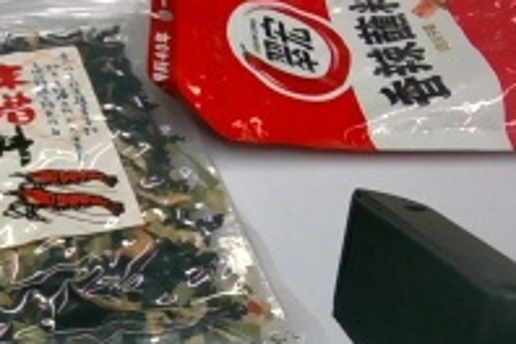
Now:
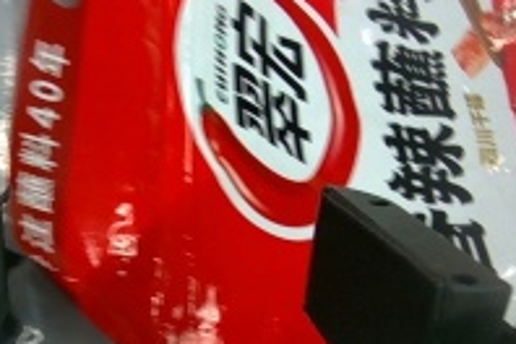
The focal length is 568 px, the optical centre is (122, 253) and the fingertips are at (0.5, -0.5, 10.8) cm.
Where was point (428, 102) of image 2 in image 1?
[397, 35]
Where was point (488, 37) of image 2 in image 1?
out of view
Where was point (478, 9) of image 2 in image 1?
out of view
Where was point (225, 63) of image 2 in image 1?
[258, 39]
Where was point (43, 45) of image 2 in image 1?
[158, 33]
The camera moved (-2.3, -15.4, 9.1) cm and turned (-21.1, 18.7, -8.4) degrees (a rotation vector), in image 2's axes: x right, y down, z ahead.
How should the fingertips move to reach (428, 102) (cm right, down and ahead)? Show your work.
Match in image 1: (397, 35)
Lens distortion: small
Corrected for the turn = (397, 35) rotated by (21.1, -18.7, 8.4) degrees = (273, -174)
Shift in y = -174 - 102 = -276 px
Pixels from centre = -174 - 253 = -427 px
Depth = (focal length * move down - pixels from centre * move ahead) / shift = (568 * (-15.4) - (-427) * 9.1) / (-276) = (-8747.2 - (-3885.7)) / (-276) = -4861.5 / (-276) = 17.6 cm
Right of the camera = (x - centre x) * depth / focal length = (428 - 122) * 17.6 / 568 = 9.5 cm
Down from the camera = (y - centre y) * depth / focal length = (102 - 253) * 17.6 / 568 = -4.7 cm
Offset = (right, down, depth) - fingertips = (9.5, -4.7, 17.6) - (0.5, -0.5, 10.8) = (9.0, -4.2, 6.8) cm
Between the fingers? no
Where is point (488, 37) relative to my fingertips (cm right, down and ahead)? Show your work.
Match in image 1: out of view, so can't triangulate
Depth ≈ 18.7 cm
Right of the camera ≈ 12.2 cm
Down from the camera ≈ -7.2 cm
Offset = (right, down, depth) - fingertips = (12.2, -7.2, 18.7) - (0.5, -0.5, 10.8) = (11.7, -6.7, 7.9) cm
Between the fingers? no
